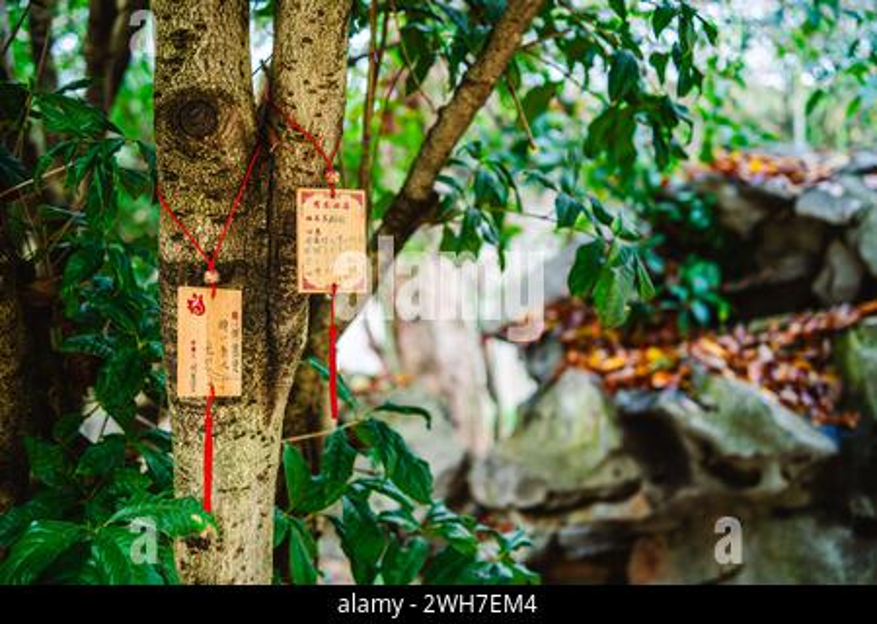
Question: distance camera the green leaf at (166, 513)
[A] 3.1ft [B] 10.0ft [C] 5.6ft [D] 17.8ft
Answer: A

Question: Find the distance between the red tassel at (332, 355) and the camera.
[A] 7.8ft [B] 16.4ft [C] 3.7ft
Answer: C

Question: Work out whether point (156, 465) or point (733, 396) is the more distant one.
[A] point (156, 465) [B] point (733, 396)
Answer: B

